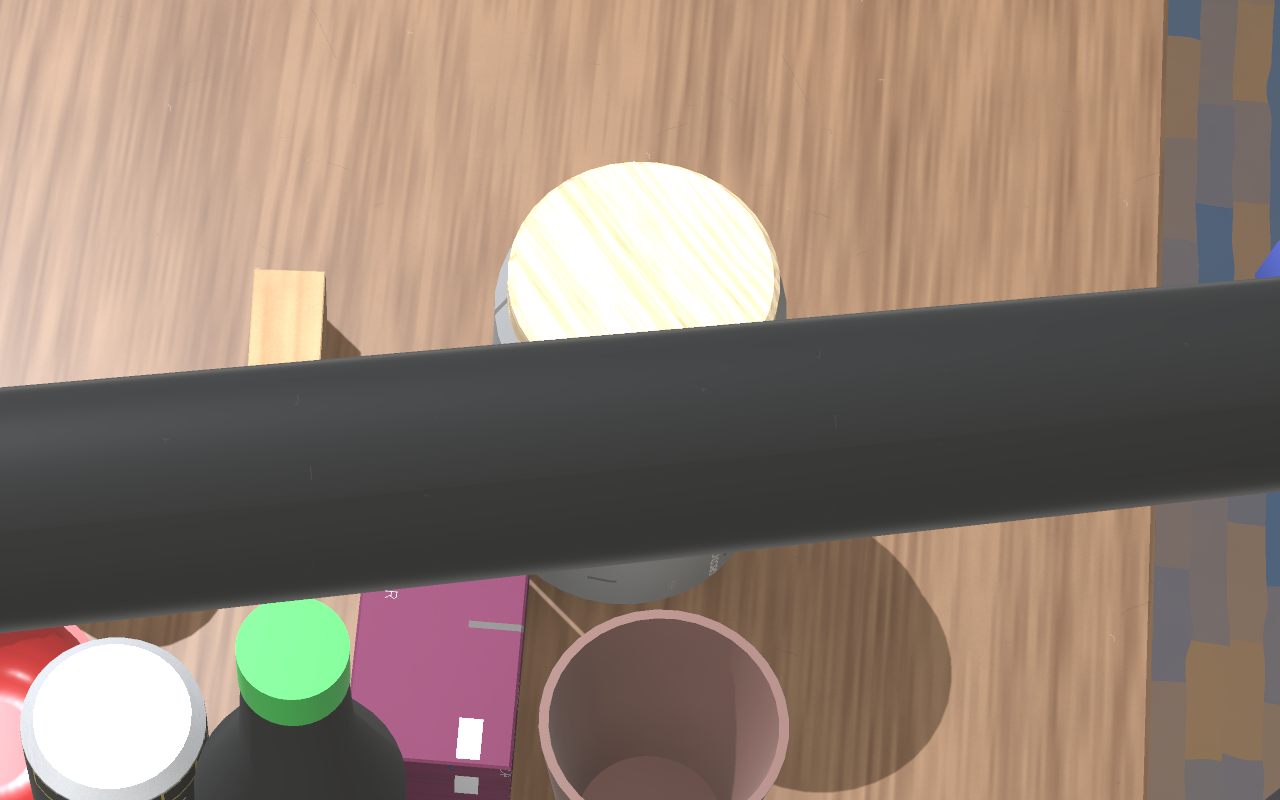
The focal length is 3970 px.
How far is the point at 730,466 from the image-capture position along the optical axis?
2.614 ft

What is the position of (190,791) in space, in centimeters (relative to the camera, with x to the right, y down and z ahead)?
(-13.0, 11.3, 114.4)

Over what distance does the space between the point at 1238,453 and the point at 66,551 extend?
256 millimetres

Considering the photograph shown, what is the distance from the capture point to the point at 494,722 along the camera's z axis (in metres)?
1.229

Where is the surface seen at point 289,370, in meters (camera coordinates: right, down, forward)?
(-0.069, -0.006, 0.777)

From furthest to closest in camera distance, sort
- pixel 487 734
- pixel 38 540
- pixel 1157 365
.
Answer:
pixel 487 734 → pixel 1157 365 → pixel 38 540

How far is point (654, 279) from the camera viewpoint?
1.199 m

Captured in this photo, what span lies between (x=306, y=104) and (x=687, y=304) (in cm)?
24.7

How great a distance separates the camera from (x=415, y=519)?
0.773 metres

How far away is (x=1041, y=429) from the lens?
2.702 ft

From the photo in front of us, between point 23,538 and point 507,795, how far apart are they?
0.514 metres

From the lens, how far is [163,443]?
754mm

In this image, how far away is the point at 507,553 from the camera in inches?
30.99

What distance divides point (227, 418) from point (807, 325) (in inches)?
5.08

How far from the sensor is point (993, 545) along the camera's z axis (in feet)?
4.343

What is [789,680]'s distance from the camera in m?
1.297

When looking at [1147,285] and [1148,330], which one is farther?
[1147,285]

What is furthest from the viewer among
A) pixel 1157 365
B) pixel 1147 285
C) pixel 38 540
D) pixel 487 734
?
pixel 1147 285

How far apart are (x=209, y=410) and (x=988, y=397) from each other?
0.165 m

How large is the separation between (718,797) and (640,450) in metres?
0.495

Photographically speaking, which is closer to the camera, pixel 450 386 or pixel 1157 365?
pixel 450 386

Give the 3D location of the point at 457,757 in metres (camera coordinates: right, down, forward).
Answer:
(-0.056, 0.110, 1.223)

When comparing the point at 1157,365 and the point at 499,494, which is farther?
the point at 1157,365
